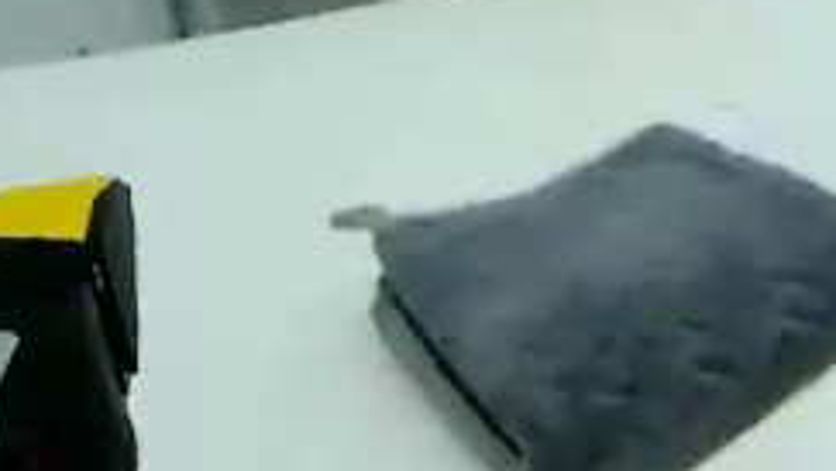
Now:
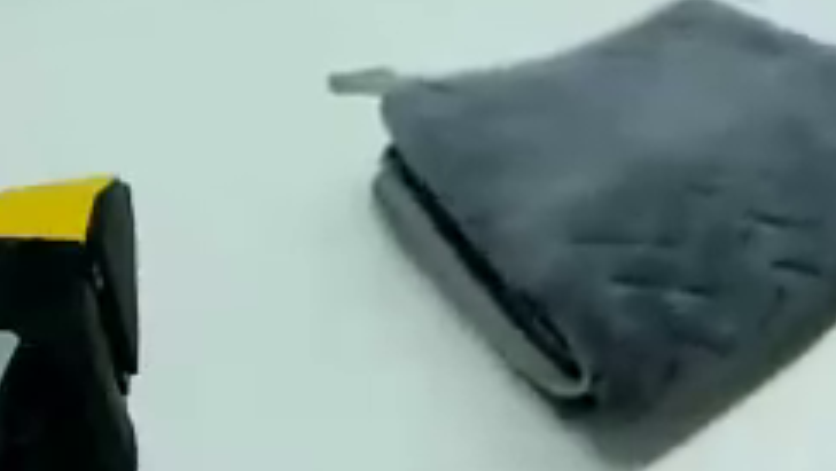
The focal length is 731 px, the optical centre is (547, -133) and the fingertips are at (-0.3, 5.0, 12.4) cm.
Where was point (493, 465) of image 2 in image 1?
out of view
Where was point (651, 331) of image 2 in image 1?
[576, 425]
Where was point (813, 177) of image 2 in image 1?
[740, 290]
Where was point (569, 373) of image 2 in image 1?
[518, 459]
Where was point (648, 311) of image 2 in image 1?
[574, 409]
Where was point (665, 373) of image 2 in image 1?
[590, 458]
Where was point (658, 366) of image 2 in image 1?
[582, 453]
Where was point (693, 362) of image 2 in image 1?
[623, 449]
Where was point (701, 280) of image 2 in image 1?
[626, 382]
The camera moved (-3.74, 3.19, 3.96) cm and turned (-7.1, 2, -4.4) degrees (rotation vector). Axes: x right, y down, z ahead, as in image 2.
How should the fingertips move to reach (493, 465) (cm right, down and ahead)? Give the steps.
In image 1: out of view, so can't triangulate
Depth: about 15.3 cm
Right of the camera: about -1.5 cm
Down from the camera: about 16.8 cm
From the fingertips = (right, down, depth) - fingertips = (-1.5, 16.8, 15.3) - (-0.3, 5.0, 12.4) = (-1.2, 11.8, 2.9) cm
Between the fingers? no
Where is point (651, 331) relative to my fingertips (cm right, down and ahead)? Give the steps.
In image 1: (576, 425)
Lens distortion: too large to triangulate
Depth: about 16.5 cm
Right of the camera: about 2.8 cm
Down from the camera: about 12.4 cm
From the fingertips = (right, down, depth) - fingertips = (2.8, 12.4, 16.5) - (-0.3, 5.0, 12.4) = (3.1, 7.4, 4.1) cm
Between the fingers? no
